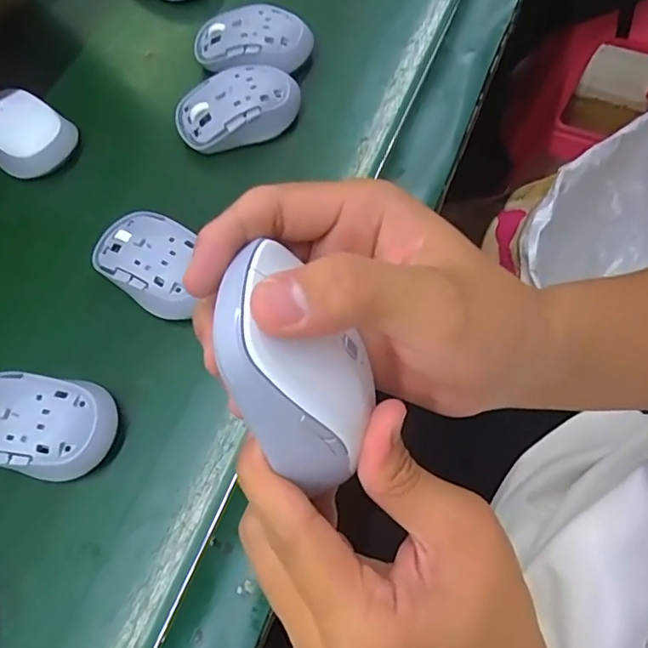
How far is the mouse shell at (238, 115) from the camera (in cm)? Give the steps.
Opposite edges: (175, 124), (300, 95)
True size ≈ 10.4 cm
Apparent size = √((300 - 175)² + (124 - 95)²) = 128 px
Focal length ≈ 550 px
Depth = focal length · true size / apparent size = 550 · 10.4 / 128 = 44.7 cm
